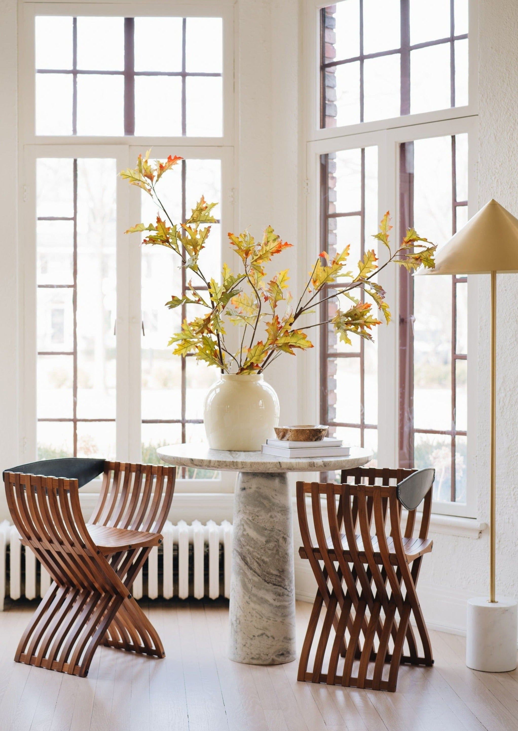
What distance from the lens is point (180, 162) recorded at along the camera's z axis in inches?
183

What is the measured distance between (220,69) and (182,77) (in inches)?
8.9

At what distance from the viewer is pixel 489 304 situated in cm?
394

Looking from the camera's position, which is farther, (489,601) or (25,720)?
(489,601)

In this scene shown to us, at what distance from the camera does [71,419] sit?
4703 mm

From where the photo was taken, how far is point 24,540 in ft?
11.5

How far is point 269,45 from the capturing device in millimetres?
4664

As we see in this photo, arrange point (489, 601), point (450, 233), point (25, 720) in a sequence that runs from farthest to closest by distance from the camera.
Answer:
point (450, 233) → point (489, 601) → point (25, 720)

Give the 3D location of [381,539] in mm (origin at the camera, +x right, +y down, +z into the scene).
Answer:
(472, 670, 3131)

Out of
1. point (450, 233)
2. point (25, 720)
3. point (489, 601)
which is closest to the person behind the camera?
point (25, 720)

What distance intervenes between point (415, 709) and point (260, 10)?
373cm

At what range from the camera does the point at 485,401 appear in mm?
3959

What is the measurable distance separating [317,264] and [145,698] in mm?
1902

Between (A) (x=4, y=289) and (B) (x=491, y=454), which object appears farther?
(A) (x=4, y=289)

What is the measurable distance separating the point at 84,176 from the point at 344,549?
2679 millimetres

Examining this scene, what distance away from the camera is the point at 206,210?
3451 mm

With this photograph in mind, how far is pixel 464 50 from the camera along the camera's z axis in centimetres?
407

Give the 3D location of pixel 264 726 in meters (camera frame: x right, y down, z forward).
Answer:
(0.02, 1.27, 2.85)

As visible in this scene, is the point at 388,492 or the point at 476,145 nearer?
the point at 388,492

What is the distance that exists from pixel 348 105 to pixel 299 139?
0.33 meters

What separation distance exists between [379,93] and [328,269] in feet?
4.61

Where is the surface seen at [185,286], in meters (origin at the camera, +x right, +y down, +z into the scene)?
(-0.43, -0.46, 4.73)

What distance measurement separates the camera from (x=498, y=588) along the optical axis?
388 cm
